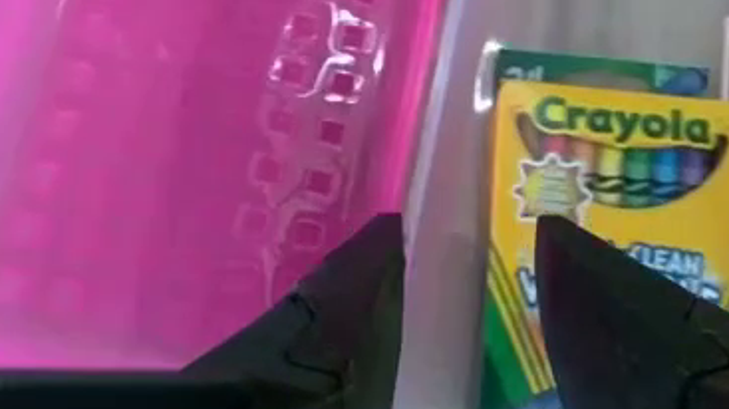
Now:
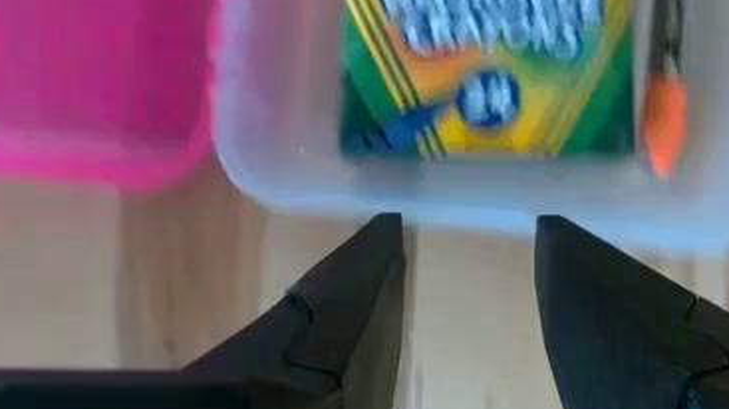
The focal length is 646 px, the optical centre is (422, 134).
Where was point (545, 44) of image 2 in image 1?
hidden
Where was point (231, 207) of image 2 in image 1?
out of view
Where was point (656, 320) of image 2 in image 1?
on the gripper
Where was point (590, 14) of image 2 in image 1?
hidden
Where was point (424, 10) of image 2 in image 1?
hidden
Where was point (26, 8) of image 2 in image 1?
[177, 242]
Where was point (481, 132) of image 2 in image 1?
out of view
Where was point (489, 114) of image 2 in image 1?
hidden
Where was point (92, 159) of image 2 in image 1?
hidden
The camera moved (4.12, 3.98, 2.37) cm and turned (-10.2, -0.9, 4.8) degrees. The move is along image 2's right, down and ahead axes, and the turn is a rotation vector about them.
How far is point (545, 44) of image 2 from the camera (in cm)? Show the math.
Same point in image 1: hidden, so can't triangulate
Depth by eye ≈ 14.9 cm
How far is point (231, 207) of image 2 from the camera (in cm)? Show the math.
Same point in image 1: out of view, so can't triangulate
Depth by eye ≈ 18.5 cm
